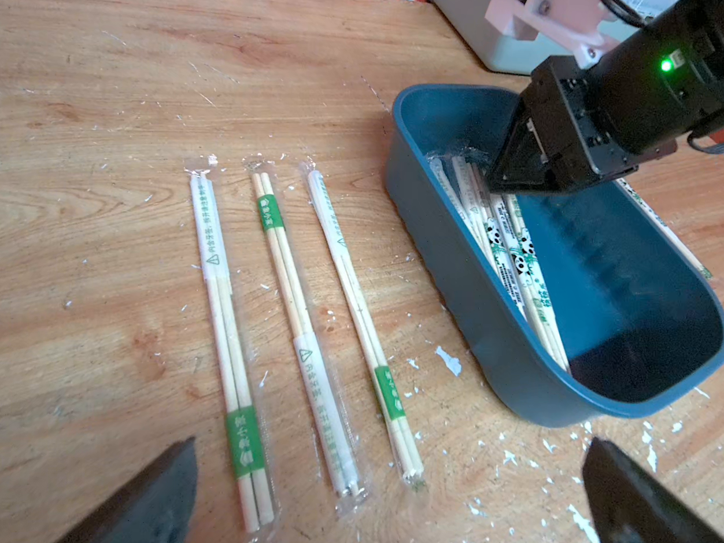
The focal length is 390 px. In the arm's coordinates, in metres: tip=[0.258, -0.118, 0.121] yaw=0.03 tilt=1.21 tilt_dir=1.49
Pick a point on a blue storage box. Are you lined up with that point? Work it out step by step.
Blue storage box: at (645, 332)
Spot straight below the gripper: (315, 526)
Offset right in the picture ≈ 0.226 m
Offset up in the picture ≈ 0.116 m
Picture right, in the arm's axes = (cos(yaw), sin(yaw)) = (cos(0.03), sin(0.03)) = (1.000, 0.030)
Picture up, in the arm's axes = (-sin(yaw), cos(yaw)) = (-0.030, 1.000)
Move = offset right × picture right + offset up × picture up = 0.226 × (1.000, 0.030) + 0.116 × (-0.030, 1.000) = (0.223, 0.123) m
New position = tip + move = (0.258, -0.118) + (0.223, 0.123) = (0.481, 0.005) m
Distance to move = √(0.223² + 0.123²) = 0.255 m
Lined up (within 0.02 m)? 0.255 ≥ 0.02, so no
